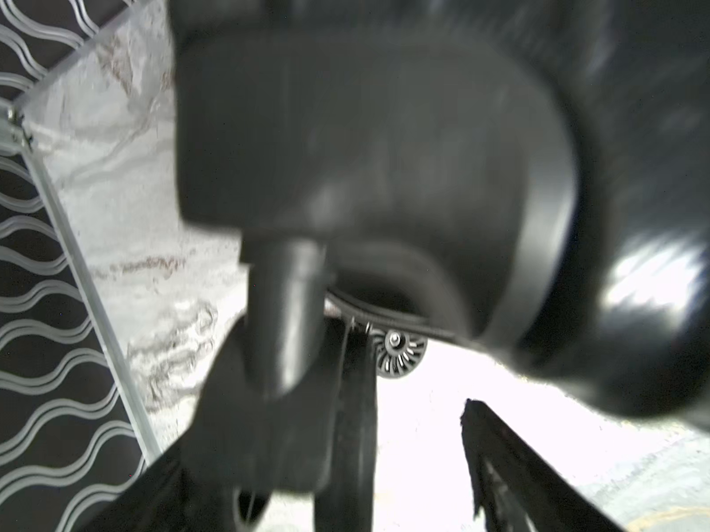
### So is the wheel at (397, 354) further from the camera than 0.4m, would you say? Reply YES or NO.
NO

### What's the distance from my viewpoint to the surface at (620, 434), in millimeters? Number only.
228

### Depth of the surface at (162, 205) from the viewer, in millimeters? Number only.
296

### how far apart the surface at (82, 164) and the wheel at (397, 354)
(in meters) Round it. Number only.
0.37

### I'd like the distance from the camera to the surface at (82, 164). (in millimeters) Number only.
313

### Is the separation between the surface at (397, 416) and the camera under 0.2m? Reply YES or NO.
NO

